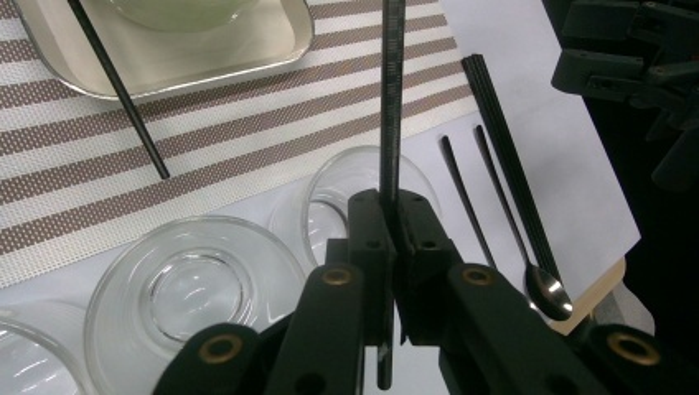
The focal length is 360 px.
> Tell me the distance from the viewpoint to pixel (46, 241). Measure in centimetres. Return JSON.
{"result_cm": 17.3}
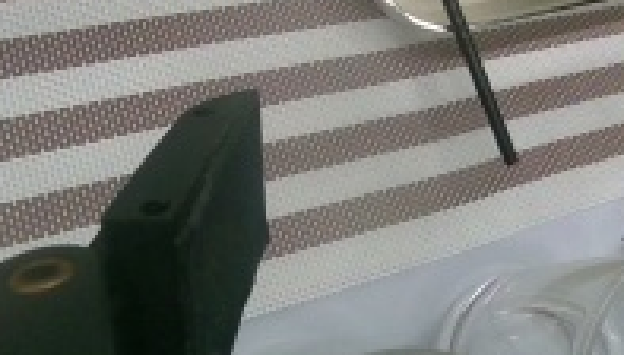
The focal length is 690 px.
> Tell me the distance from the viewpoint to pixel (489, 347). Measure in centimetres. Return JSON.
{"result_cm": 22.2}
